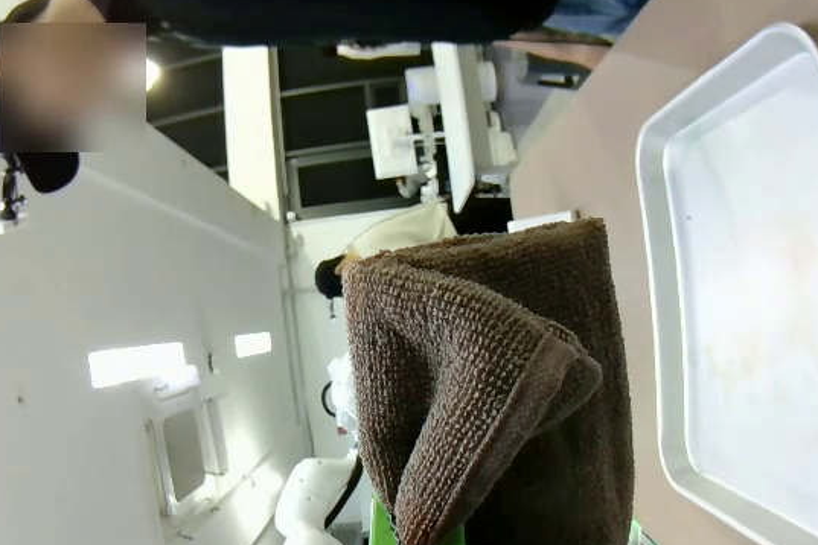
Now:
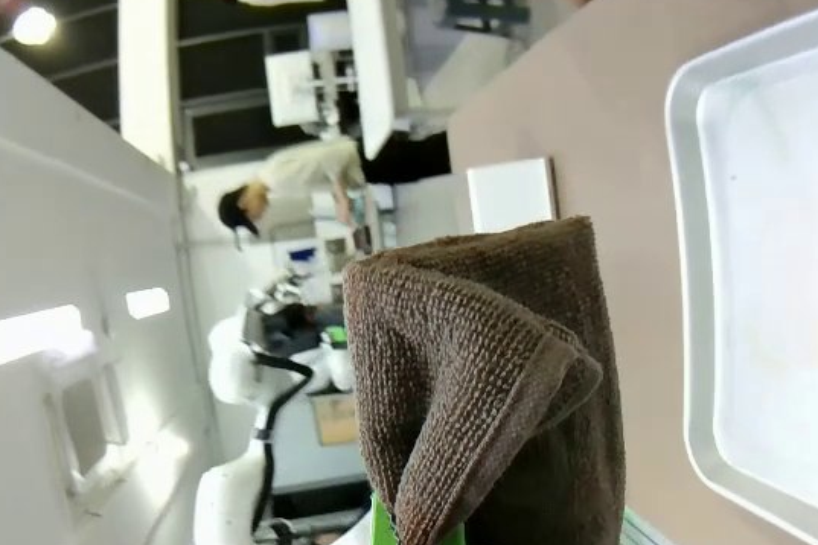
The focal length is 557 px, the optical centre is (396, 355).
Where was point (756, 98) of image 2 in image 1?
[699, 146]
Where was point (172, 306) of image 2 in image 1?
[275, 348]
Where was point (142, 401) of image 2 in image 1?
[242, 436]
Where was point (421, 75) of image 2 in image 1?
[515, 129]
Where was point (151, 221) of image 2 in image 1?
[257, 266]
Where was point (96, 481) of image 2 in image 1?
[191, 508]
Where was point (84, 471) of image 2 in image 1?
[180, 496]
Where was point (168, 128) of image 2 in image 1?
[274, 178]
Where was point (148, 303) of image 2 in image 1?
[251, 344]
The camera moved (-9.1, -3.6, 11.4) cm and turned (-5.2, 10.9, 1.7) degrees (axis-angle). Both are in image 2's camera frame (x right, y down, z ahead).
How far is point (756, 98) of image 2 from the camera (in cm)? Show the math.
Match in image 1: (699, 146)
Lens distortion: too large to triangulate
Depth ≈ 32.2 cm
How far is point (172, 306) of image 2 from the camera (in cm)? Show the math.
Match in image 1: (275, 348)
Lens distortion: too large to triangulate
Depth ≈ 516.1 cm
